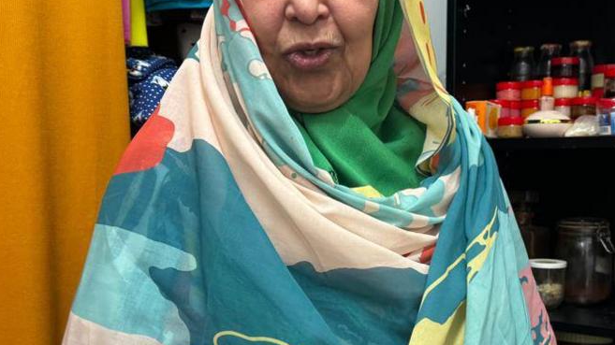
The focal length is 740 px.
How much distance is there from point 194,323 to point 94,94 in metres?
0.52

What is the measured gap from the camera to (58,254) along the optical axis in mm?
1264

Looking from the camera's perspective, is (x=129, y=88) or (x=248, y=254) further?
(x=129, y=88)

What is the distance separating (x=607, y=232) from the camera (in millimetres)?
1615

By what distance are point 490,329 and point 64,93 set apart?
2.56 ft

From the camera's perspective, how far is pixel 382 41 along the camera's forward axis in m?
1.04

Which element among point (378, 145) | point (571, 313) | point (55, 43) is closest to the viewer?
point (378, 145)

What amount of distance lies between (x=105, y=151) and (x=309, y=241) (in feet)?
1.76

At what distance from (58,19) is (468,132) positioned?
0.69 meters

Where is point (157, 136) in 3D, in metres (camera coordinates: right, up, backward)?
(-0.19, 0.05, -0.94)

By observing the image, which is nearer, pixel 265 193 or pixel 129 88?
pixel 265 193

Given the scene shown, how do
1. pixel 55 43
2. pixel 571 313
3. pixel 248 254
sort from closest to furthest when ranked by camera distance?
pixel 248 254 → pixel 55 43 → pixel 571 313

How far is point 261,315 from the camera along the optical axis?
853 mm

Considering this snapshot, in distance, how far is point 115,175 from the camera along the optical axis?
37.5 inches

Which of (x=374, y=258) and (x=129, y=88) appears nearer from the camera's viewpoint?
(x=374, y=258)

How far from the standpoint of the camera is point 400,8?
1.03 m

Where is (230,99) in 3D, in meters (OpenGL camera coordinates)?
(-0.10, 0.10, -0.96)

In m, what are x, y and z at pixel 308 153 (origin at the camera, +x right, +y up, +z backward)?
(0.00, 0.02, -0.91)

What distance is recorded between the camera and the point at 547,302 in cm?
154

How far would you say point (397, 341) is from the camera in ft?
2.96

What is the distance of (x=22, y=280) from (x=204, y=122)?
47 centimetres

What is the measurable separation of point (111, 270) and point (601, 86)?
112cm

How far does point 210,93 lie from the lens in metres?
0.94
